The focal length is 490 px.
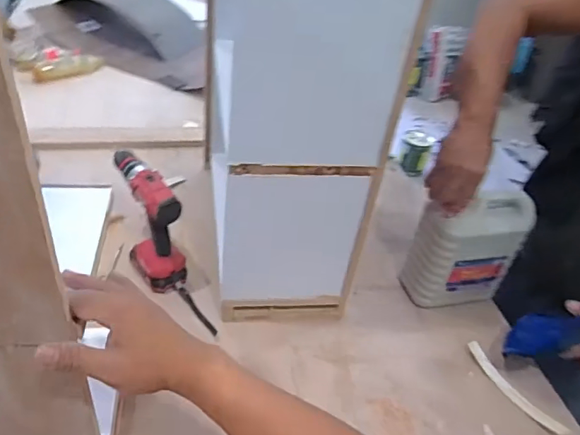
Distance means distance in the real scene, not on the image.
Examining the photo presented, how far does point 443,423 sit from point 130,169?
2.196ft

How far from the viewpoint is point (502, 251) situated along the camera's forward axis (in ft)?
2.963

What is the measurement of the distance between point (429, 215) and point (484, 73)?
26.0cm

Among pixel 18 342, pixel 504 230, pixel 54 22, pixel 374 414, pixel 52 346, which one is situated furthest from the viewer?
pixel 54 22

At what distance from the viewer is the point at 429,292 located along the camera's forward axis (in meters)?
0.921

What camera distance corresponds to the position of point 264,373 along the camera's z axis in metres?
0.831

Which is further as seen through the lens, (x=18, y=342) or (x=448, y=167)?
(x=448, y=167)

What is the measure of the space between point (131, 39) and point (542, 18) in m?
1.512

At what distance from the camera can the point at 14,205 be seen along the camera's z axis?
326mm

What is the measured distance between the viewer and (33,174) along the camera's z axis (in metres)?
0.317

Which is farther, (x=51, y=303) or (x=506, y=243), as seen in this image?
(x=506, y=243)

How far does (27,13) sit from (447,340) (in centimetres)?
177.1

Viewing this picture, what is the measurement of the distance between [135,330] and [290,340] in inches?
18.90

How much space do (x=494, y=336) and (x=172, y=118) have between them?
0.941 metres

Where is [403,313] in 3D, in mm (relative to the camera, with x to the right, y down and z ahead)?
(214, 182, 939)

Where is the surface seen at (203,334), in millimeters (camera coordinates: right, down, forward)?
(-151, 202, 834)

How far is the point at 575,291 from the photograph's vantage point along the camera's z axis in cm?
96.2

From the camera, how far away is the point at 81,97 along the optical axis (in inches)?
50.70

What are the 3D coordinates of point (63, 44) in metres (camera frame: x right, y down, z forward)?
(-0.823, -0.629, 1.722)

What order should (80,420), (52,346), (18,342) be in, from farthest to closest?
(80,420)
(18,342)
(52,346)

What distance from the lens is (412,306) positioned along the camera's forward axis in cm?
95.5

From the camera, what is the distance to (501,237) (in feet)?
2.914

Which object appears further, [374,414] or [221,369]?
[374,414]
